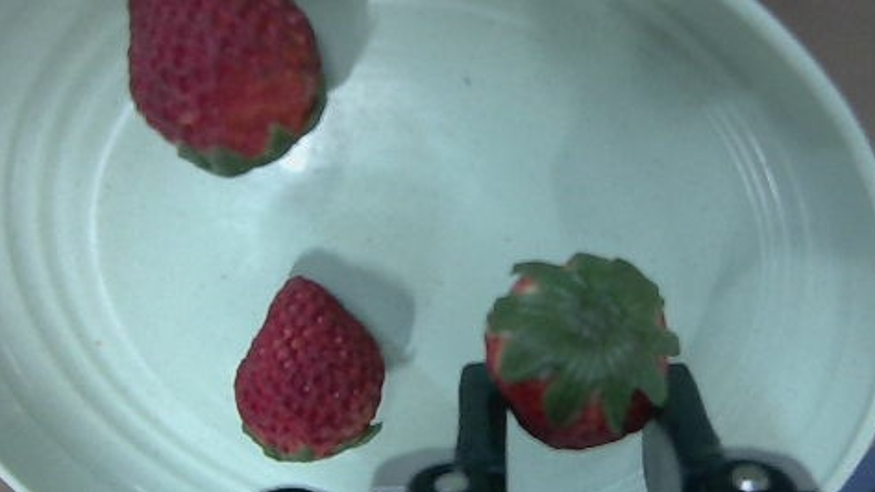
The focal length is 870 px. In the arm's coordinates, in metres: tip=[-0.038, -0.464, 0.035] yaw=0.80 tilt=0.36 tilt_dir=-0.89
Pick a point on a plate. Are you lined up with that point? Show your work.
Plate: at (687, 132)
Spot straight below the gripper: (578, 298)
Error right in the image ≈ 0.019 m
Error up in the image ≈ 0.045 m
Image right, in the arm's axes = (cos(yaw), sin(yaw)) = (cos(0.80), sin(0.80)) = (0.697, 0.717)
Image up, in the arm's axes = (-sin(yaw), cos(yaw)) = (-0.717, 0.697)
Move = error right × image right + error up × image up = 0.019 × (0.697, 0.717) + 0.045 × (-0.717, 0.697) = (-0.019, 0.045) m
Target = tip + move = (-0.038, -0.464) + (-0.019, 0.045) = (-0.057, -0.419) m
Distance to move = √((-0.019)² + 0.045²) = 0.049 m
Lined up (within 0.02 m)? 0.049 ≥ 0.02, so no
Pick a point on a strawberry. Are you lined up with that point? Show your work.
Strawberry: at (579, 370)
Spot straight below the gripper: (578, 298)
Error right in the image ≈ 0.000 m
Error up in the image ≈ 0.028 m, after correcting for the viewing angle (in raw pixels, the point is below the landing spot)
Image right, in the arm's axes = (cos(yaw), sin(yaw)) = (cos(0.80), sin(0.80)) = (0.697, 0.717)
Image up, in the arm's axes = (-sin(yaw), cos(yaw)) = (-0.717, 0.697)
Move = error right × image right + error up × image up = 0.000 × (0.697, 0.717) + 0.028 × (-0.717, 0.697) = (-0.020, 0.020) m
Target = tip + move = (-0.038, -0.464) + (-0.020, 0.020) = (-0.058, -0.444) m
Distance to move = √((-0.020)² + 0.020²) = 0.028 m
Lined up (within 0.02 m)? 0.028 ≥ 0.02, so no
